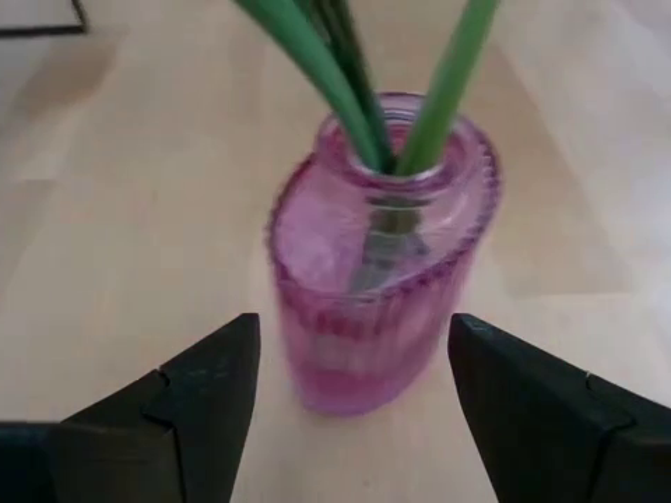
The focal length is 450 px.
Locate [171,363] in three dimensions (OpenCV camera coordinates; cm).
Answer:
(-2.8, 1.9, 7.5)

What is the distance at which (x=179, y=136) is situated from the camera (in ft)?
0.729

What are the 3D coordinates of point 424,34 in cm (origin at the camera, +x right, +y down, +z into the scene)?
(5.4, -13.5, 28.7)

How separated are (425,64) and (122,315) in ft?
0.695

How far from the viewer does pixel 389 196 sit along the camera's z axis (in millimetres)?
90

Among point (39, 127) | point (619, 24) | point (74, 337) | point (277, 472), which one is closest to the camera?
point (277, 472)

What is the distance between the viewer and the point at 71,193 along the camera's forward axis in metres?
0.196

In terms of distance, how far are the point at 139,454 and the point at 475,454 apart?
0.112m

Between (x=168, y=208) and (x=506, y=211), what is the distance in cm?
14.4

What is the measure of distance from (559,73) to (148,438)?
0.922ft

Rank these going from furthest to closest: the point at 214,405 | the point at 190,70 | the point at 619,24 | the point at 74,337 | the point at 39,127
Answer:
the point at 619,24 → the point at 190,70 → the point at 39,127 → the point at 74,337 → the point at 214,405

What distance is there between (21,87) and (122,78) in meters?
0.060

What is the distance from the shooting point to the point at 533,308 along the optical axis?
0.165 m

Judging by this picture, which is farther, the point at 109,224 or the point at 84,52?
the point at 84,52

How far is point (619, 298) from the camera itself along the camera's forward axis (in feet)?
0.553

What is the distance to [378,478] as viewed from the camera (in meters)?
0.128

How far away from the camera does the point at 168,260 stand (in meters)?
0.175

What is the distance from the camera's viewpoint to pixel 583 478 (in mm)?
63

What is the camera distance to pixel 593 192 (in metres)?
0.202

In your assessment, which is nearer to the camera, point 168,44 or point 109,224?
point 109,224

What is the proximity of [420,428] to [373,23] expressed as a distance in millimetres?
257

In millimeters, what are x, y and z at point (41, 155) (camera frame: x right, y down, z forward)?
(-146, -48, 213)

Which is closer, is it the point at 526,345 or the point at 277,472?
the point at 526,345
